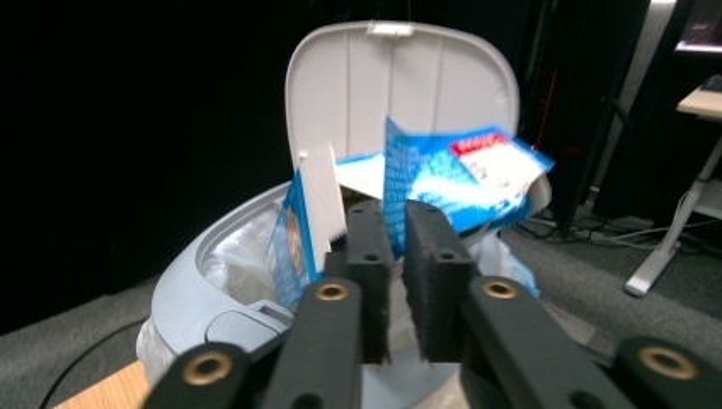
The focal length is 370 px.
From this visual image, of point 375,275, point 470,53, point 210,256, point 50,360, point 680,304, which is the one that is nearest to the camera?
point 375,275

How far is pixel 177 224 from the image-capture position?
1423 millimetres

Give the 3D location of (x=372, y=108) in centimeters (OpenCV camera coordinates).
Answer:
(0.8, -6.7, 25.7)

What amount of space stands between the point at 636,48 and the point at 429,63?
6.226 feet

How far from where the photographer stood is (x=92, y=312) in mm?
1440

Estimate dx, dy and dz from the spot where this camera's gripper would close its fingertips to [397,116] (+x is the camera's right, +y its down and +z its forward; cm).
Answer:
(1.6, -6.6, 13.9)

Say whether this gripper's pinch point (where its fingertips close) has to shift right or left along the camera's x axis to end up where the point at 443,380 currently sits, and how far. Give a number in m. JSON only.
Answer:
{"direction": "right", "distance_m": 0.028}

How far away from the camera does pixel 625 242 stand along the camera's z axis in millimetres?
1749

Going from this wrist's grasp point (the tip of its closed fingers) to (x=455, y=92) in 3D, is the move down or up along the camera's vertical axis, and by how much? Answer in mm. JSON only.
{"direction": "up", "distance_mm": 75}

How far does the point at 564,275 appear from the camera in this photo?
1563 mm

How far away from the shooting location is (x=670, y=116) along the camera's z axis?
1593 millimetres

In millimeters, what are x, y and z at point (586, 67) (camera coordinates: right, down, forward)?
(932, -564, 1514)

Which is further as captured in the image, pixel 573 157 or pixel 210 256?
pixel 573 157

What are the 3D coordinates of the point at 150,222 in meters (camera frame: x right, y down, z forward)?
(-0.774, 0.067, 1.360)

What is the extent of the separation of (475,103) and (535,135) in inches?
76.52

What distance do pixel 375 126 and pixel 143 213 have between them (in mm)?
1332

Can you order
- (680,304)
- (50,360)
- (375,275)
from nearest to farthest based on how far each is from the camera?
(375,275) → (50,360) → (680,304)

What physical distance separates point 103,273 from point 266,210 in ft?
4.577

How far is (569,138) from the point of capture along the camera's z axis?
1.746 meters

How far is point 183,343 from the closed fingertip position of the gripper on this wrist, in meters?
0.128

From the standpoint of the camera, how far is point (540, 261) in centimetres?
164.7

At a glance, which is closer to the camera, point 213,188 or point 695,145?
point 213,188

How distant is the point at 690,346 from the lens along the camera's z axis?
1.252m

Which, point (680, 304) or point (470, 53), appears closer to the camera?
point (470, 53)

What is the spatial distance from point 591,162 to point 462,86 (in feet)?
4.716

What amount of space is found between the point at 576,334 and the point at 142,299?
1.672m

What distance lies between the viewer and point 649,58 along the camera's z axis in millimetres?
1571
